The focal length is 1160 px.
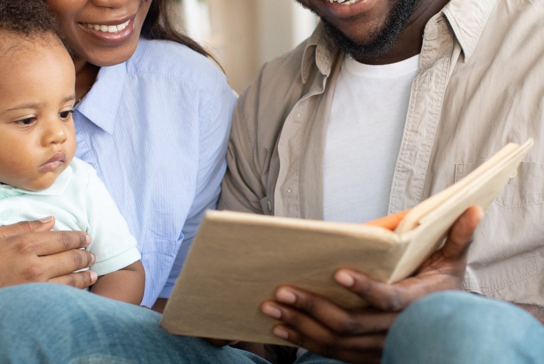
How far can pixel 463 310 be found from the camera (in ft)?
3.27

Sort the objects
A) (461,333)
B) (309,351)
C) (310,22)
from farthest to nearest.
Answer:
(310,22) → (309,351) → (461,333)

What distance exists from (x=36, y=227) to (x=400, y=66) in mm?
535

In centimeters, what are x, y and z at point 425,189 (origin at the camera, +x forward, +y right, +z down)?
(149, 20, 1)

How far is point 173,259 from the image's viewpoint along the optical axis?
64.1 inches

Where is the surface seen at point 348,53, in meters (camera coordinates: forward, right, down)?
(1.63, 0.11, -0.18)

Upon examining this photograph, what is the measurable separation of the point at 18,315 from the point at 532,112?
2.21 ft

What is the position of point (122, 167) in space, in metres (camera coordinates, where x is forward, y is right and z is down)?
(1.63, -0.21, -0.02)

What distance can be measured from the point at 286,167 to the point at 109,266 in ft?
0.97

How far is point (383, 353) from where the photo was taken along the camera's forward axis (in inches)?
41.8

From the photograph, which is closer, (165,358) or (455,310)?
(455,310)

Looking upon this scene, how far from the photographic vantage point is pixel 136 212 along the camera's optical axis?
5.28ft

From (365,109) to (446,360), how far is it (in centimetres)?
67

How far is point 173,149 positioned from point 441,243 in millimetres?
569

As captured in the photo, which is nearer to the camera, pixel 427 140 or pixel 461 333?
pixel 461 333

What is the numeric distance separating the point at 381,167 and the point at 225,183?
0.27m

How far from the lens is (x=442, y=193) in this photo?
1028 millimetres

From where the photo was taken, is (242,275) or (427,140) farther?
(427,140)

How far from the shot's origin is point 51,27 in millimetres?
1474

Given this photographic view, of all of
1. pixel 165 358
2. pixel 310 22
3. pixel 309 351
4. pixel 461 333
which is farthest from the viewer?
pixel 310 22

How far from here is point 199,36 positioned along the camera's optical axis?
3.67 m

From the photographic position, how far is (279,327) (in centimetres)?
115

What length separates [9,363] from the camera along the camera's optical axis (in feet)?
3.57
